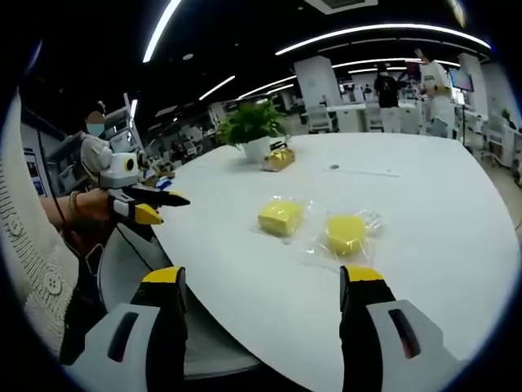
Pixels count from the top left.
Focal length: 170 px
Measured from the camera, what are the coordinates of the potted plant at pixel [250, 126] along x forward, y right, z up? Please use cm.
=> (79.6, -5.3, 32.4)
What is the position of the gold-wrapped packet in cm, measured from the camera along the axes x forward, y right, z up?
=> (72.7, 7.9, 14.9)
